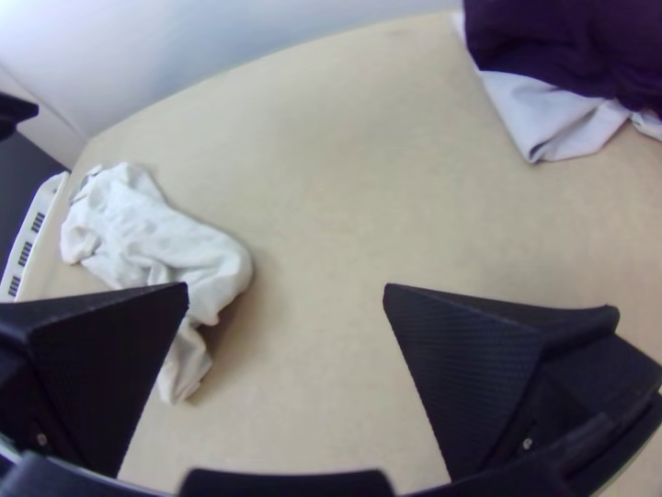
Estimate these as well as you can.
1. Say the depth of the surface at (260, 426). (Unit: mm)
200 mm
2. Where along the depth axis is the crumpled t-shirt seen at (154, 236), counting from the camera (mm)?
289 mm
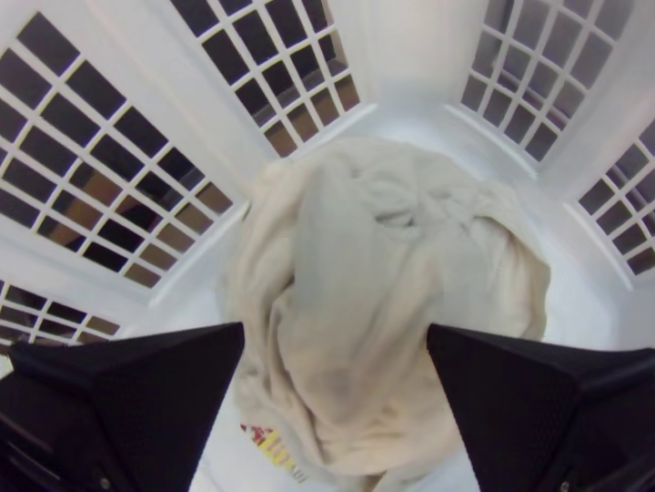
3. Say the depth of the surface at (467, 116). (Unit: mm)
210 mm
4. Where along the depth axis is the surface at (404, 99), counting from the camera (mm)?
219 mm
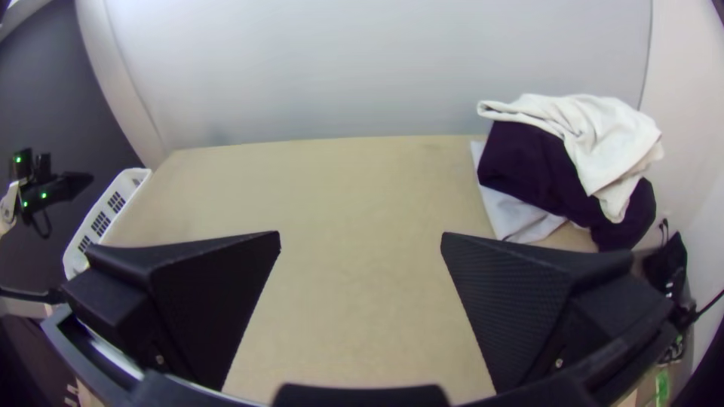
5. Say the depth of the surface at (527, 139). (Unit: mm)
271 mm
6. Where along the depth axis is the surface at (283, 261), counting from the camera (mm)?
350 mm
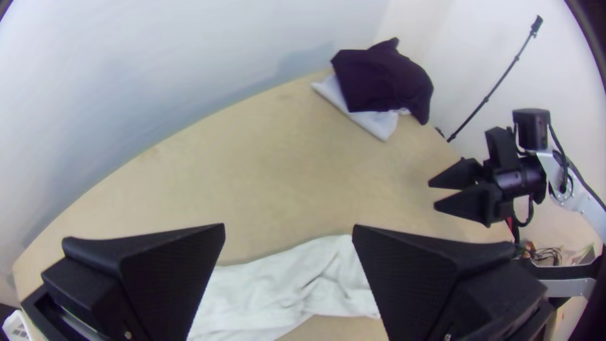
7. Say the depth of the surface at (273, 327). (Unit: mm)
217 mm
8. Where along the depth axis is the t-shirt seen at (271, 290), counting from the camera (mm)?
243 mm
